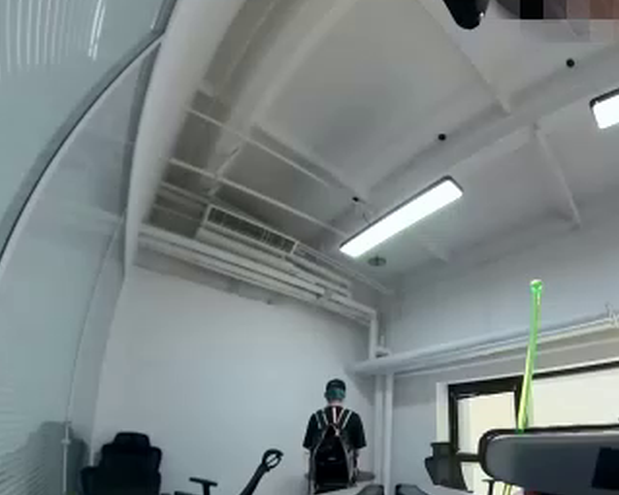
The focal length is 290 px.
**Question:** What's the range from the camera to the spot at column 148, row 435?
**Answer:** 2.19 metres

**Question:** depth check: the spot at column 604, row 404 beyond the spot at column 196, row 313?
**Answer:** No

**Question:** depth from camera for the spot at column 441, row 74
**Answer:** 1.90 metres

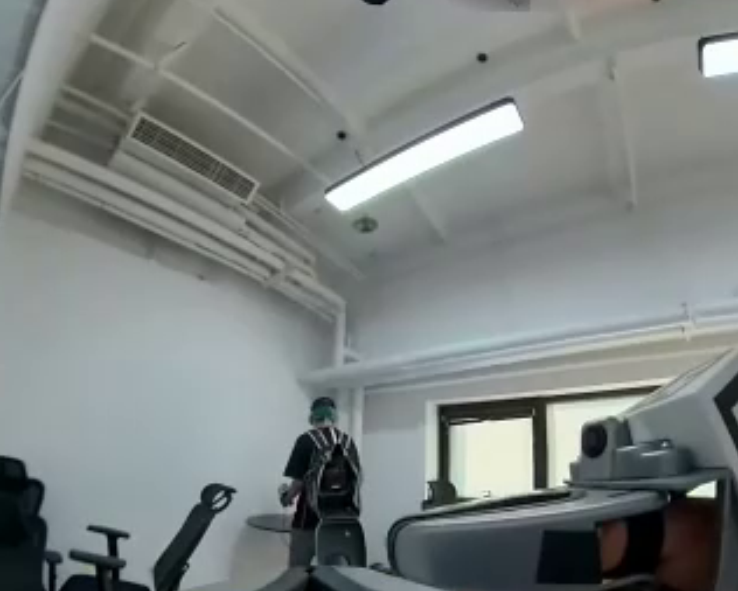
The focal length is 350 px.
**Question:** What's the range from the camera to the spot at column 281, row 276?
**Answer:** 2.89 metres

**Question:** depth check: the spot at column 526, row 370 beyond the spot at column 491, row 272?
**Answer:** No

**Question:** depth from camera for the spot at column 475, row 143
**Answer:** 1.86 metres

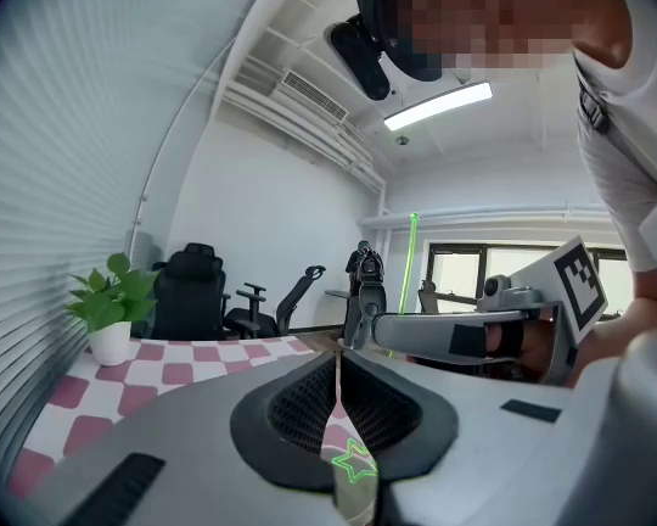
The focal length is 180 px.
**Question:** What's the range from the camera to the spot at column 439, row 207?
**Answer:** 2.52 metres

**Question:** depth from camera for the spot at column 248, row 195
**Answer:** 2.08 metres

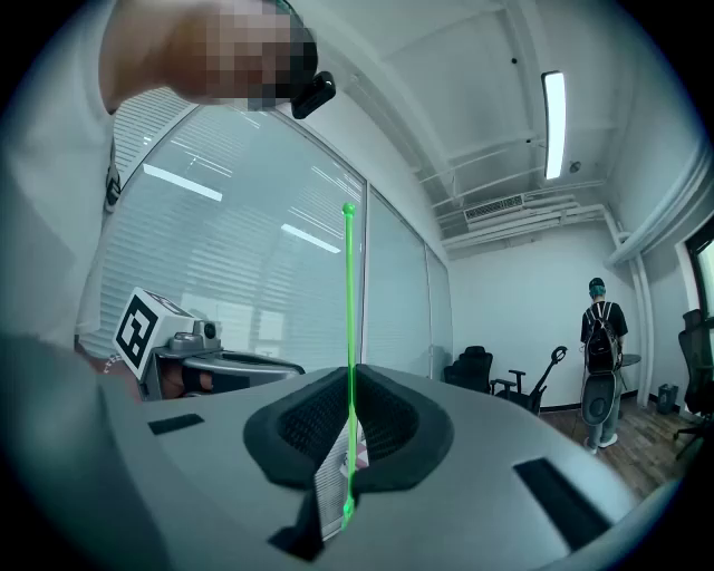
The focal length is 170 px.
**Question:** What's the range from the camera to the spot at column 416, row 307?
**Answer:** 1.44 metres

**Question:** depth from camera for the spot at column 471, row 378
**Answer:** 1.52 metres

